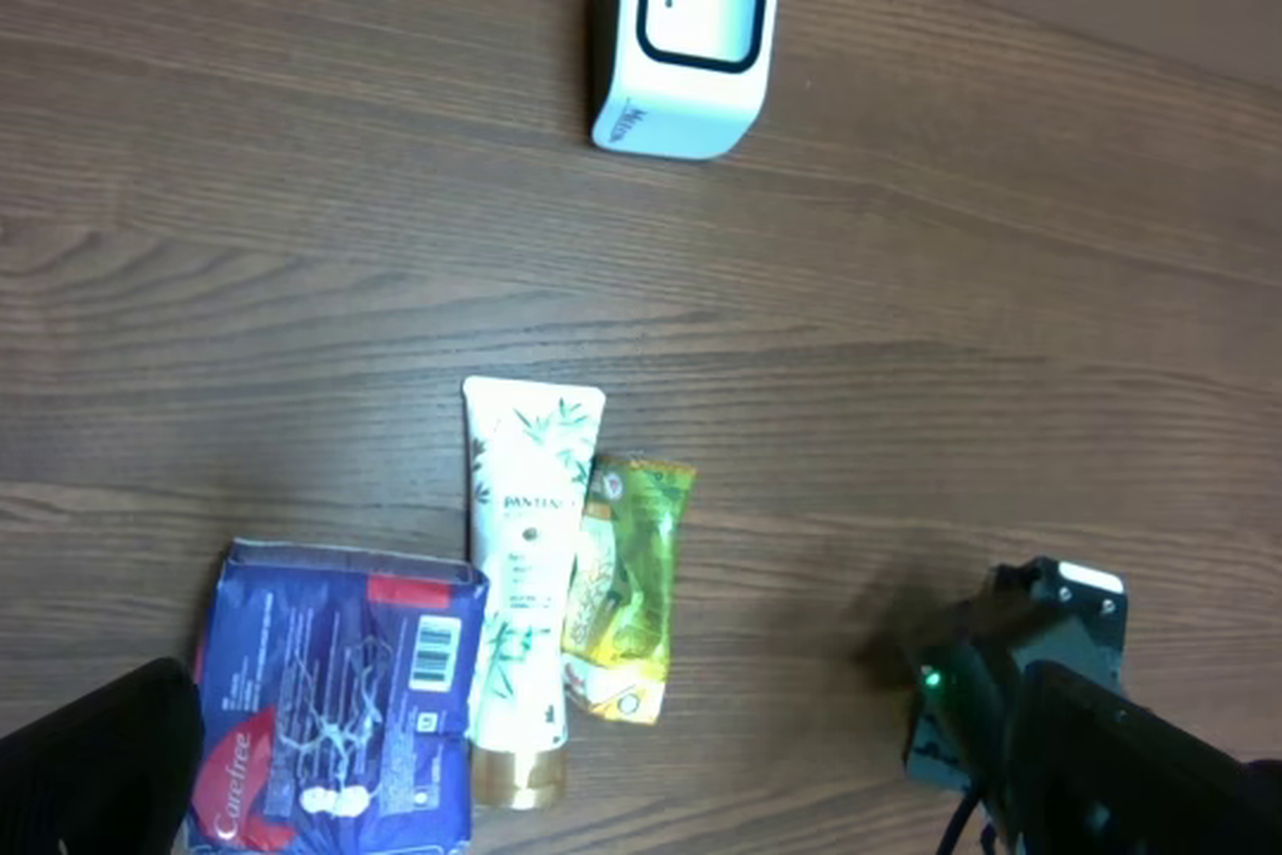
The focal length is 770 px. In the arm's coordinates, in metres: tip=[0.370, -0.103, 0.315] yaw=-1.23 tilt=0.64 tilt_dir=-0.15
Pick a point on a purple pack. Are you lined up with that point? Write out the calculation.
Purple pack: at (338, 651)
Where the gripper would land if lowered straight down: (388, 558)
Offset right in the picture ≈ -0.022 m
Offset up in the picture ≈ -0.039 m
Picture right, in the arm's axes = (cos(yaw), sin(yaw)) = (cos(-1.23), sin(-1.23)) = (0.334, -0.942)
Picture up, in the arm's axes = (-sin(yaw), cos(yaw)) = (0.942, 0.334)
Move = offset right × picture right + offset up × picture up = -0.022 × (0.334, -0.942) + (-0.039) × (0.942, 0.334) = (-0.044, 0.008) m
Target = tip + move = (0.370, -0.103) + (-0.044, 0.008) = (0.326, -0.095) m
Length of the move = √((-0.044)² + 0.008²) = 0.045 m
Lined up (within 0.02 m)? 0.045 ≥ 0.02, so no
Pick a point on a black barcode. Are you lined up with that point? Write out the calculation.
Black barcode: at (438, 632)
Where the gripper would land if lowered straight down: (388, 558)
Offset right in the picture ≈ 0.021 m
Offset up in the picture ≈ -0.033 m
Picture right, in the arm's axes = (cos(yaw), sin(yaw)) = (cos(-1.23), sin(-1.23)) = (0.334, -0.942)
Picture up, in the arm's axes = (-sin(yaw), cos(yaw)) = (0.942, 0.334)
Move = offset right × picture right + offset up × picture up = 0.021 × (0.334, -0.942) + (-0.033) × (0.942, 0.334) = (-0.024, -0.031) m
Target = tip + move = (0.370, -0.103) + (-0.024, -0.031) = (0.346, -0.134) m
Length of the move = √((-0.024)² + (-0.031)²) = 0.039 m
Lined up (within 0.02 m)? 0.039 ≥ 0.02, so no
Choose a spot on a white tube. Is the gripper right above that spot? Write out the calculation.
White tube: at (532, 419)
Where the gripper would land if lowered straight down: (388, 558)
Offset right in the picture ≈ 0.074 m
Offset up in the picture ≈ 0.071 m
Picture right, in the arm's axes = (cos(yaw), sin(yaw)) = (cos(-1.23), sin(-1.23)) = (0.334, -0.942)
Picture up, in the arm's axes = (-sin(yaw), cos(yaw)) = (0.942, 0.334)
Move = offset right × picture right + offset up × picture up = 0.074 × (0.334, -0.942) + 0.071 × (0.942, 0.334) = (0.092, -0.046) m
Target = tip + move = (0.370, -0.103) + (0.092, -0.046) = (0.462, -0.149) m
Length of the move = √(0.092² + (-0.046)²) = 0.103 m
Lined up (within 0.02 m)? 0.103 ≥ 0.02, so no
